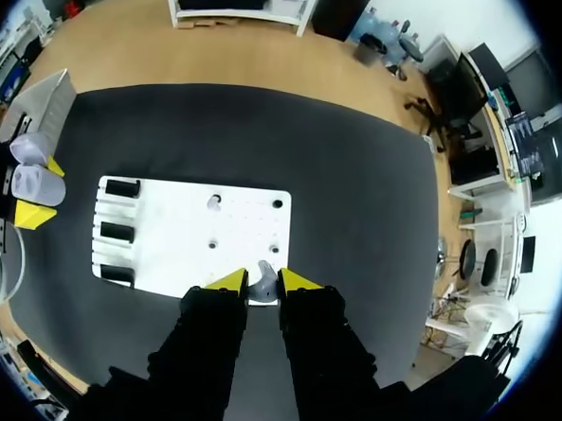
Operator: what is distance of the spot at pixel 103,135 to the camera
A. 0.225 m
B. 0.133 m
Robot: A
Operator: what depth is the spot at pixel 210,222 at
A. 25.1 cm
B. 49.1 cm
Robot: A
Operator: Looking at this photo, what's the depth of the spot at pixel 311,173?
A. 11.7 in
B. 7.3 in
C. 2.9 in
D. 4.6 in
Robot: A
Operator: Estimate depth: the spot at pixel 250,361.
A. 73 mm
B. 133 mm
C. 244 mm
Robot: C
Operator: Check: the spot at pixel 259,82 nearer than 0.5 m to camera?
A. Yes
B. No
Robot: B
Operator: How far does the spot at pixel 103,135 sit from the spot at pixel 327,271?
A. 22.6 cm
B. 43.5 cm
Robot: B
